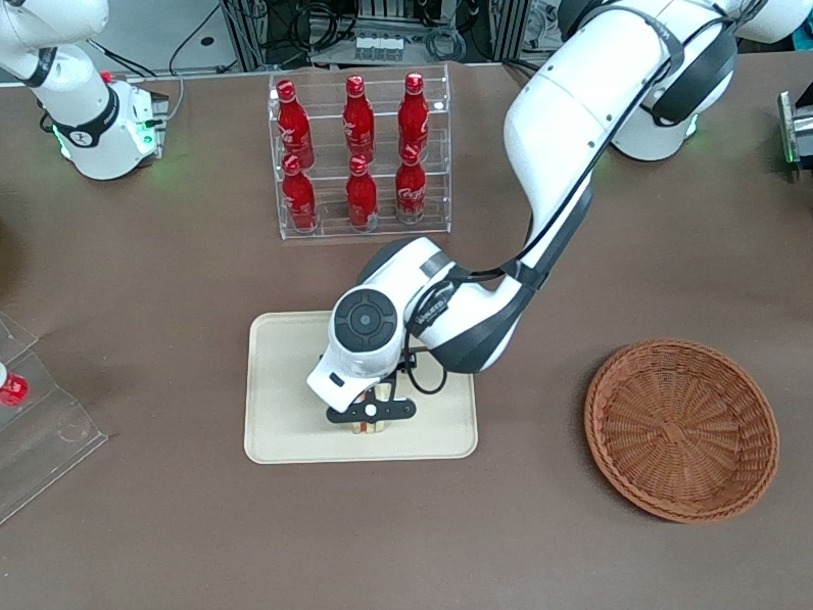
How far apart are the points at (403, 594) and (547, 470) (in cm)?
29.2
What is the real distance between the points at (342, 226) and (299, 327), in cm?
21.2
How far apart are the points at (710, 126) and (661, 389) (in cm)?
55.1
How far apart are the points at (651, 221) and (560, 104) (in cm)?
62.1
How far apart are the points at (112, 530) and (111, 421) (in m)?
0.181
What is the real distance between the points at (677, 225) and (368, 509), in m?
0.746
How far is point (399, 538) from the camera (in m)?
1.029
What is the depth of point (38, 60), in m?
1.060
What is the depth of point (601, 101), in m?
0.675
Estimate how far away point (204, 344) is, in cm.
116.8
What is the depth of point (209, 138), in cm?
133.8
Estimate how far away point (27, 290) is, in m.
1.228
